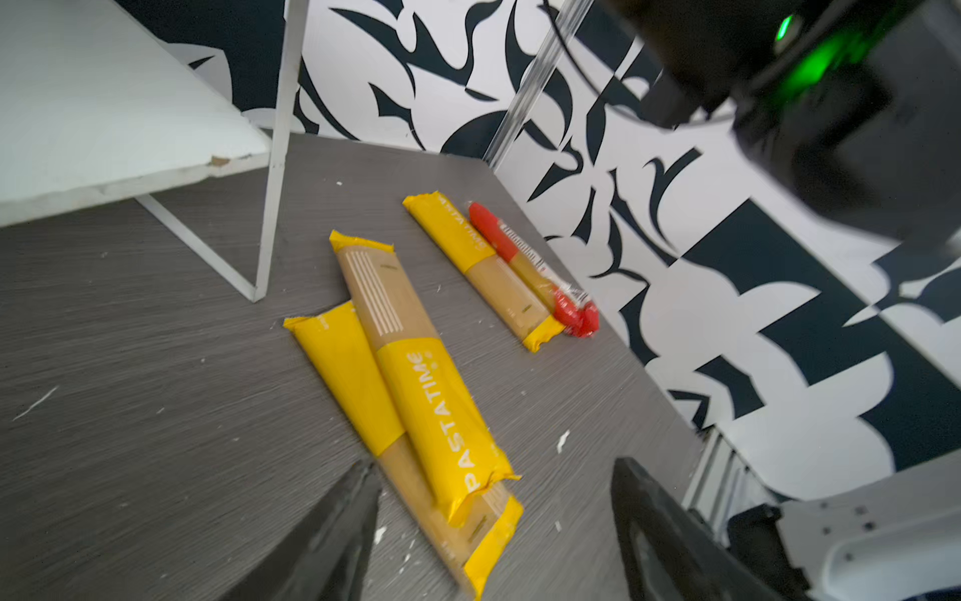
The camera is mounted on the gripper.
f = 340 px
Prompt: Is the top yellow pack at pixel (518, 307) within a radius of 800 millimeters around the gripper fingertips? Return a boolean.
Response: True

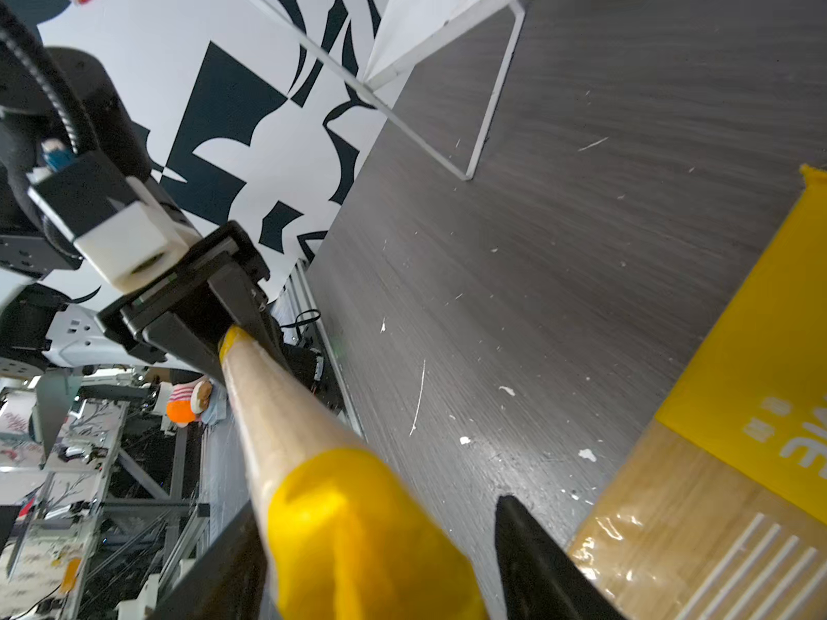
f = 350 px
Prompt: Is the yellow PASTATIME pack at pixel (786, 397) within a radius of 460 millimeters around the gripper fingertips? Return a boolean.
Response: True

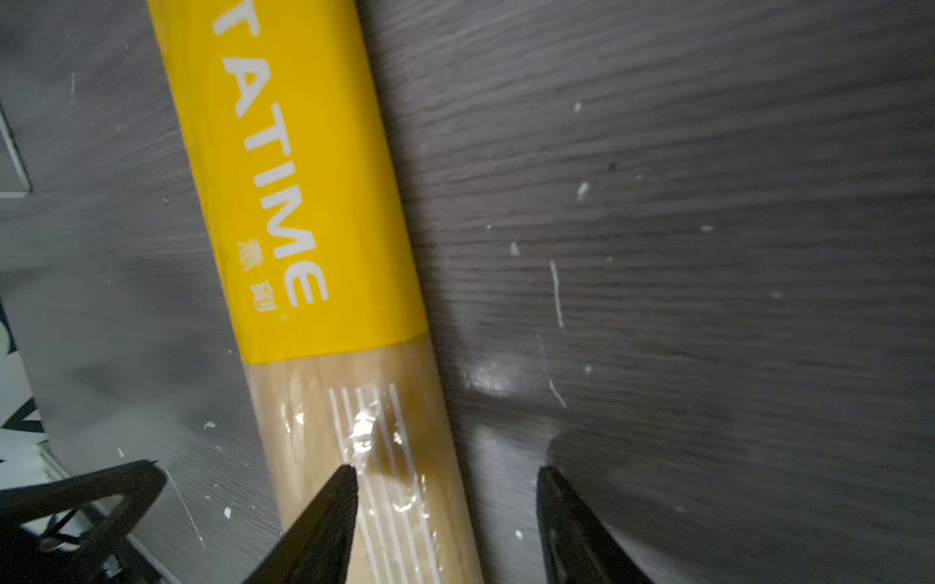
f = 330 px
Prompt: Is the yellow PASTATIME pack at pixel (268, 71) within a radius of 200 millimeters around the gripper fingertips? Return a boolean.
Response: True

